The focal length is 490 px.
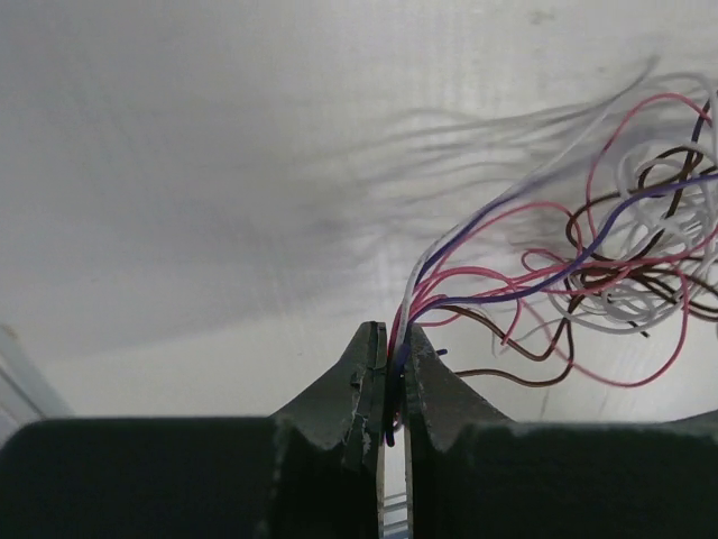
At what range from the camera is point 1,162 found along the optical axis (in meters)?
0.143

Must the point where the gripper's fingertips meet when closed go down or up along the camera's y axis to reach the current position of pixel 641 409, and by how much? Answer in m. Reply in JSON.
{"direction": "down", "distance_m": 0.075}

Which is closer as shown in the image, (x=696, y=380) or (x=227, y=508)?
(x=227, y=508)

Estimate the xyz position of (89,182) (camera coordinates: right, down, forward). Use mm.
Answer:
(-80, -26, 152)

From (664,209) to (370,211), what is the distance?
115mm

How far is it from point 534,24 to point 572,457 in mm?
140

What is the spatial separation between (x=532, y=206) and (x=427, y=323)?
69 millimetres

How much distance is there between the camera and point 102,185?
0.502 ft

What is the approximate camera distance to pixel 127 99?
0.138 m

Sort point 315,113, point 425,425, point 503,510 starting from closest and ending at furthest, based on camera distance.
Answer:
point 503,510, point 425,425, point 315,113

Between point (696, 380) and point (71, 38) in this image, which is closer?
point (71, 38)

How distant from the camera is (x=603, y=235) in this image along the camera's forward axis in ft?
0.593

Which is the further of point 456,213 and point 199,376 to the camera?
point 199,376

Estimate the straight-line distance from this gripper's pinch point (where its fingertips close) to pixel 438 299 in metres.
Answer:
0.057

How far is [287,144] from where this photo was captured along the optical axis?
151 mm

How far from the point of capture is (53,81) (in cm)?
13.2

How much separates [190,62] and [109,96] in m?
0.024

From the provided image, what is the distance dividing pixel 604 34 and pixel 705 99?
0.050 metres

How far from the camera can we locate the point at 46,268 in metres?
0.168

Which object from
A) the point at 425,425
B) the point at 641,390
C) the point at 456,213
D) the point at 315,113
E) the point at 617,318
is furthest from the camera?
the point at 641,390

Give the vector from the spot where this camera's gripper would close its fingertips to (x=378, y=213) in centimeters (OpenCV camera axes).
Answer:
(-0.6, -3.9, 2.4)

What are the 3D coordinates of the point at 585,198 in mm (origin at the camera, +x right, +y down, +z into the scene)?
(87, -27, 177)

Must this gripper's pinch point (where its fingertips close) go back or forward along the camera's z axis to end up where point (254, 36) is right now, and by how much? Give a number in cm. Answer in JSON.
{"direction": "back", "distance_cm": 1.9}

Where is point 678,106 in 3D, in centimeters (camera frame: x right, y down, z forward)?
(11.0, -5.6, 15.5)

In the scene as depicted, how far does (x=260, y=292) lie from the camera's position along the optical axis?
0.190 meters

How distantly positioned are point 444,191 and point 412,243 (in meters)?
0.024

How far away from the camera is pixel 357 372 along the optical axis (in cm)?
9.9
